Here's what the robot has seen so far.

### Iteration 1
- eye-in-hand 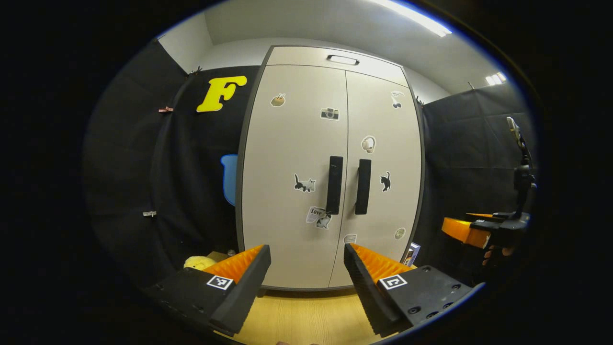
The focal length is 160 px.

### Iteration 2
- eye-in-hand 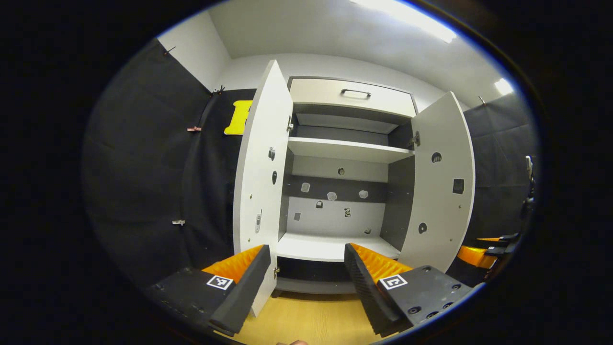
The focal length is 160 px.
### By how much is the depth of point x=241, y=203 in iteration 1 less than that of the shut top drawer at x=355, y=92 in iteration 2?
0.096 m

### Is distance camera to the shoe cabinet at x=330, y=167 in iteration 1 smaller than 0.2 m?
no

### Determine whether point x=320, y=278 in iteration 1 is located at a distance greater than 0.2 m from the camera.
yes

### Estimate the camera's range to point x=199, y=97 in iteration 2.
approximately 0.740 m

